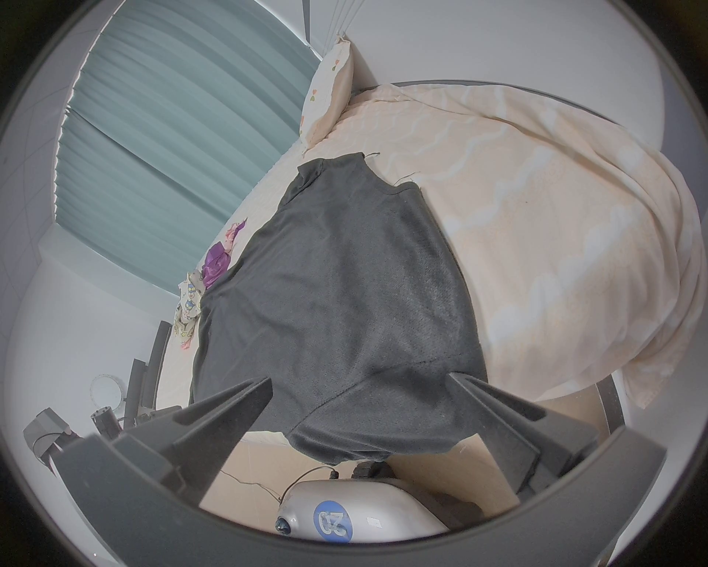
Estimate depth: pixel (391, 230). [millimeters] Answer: roughly 159 mm
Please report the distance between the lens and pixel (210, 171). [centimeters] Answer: roughly 125.3 cm
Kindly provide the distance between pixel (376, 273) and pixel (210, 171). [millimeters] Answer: roughly 1917 mm
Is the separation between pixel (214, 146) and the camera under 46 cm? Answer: no
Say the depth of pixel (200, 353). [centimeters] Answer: roughly 37.6 cm
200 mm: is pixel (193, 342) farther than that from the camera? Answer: yes
